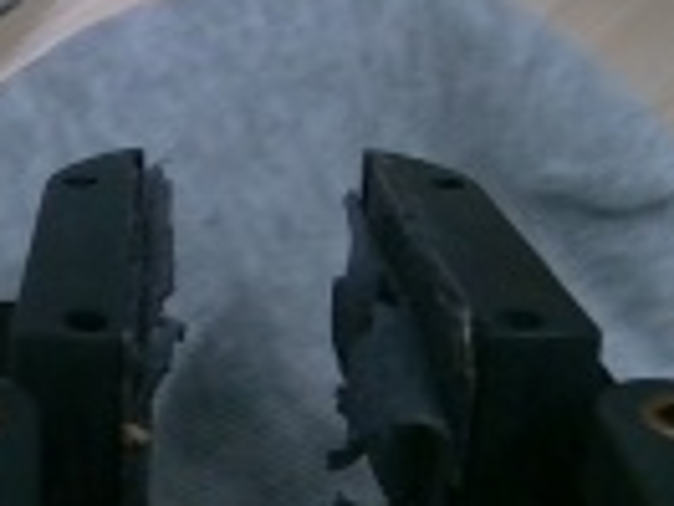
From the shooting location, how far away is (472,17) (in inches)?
5.47

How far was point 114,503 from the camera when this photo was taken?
0.072m

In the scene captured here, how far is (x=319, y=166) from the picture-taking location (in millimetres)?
133

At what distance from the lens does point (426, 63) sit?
0.460 ft

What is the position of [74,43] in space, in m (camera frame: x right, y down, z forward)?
(-0.031, -0.025, 0.128)

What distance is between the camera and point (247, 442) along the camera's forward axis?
110 millimetres

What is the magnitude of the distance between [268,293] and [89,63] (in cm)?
3.4

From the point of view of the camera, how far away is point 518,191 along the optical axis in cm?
13.6

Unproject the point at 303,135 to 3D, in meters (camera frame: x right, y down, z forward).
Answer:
(-0.004, -0.014, 0.134)

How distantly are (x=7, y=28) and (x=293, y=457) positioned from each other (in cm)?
8.3

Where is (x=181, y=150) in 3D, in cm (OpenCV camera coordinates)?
(-1.8, -1.2, 12.7)

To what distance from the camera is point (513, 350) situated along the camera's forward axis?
0.075 meters

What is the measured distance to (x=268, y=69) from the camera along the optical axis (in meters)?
0.135

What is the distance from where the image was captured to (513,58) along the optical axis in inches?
5.36
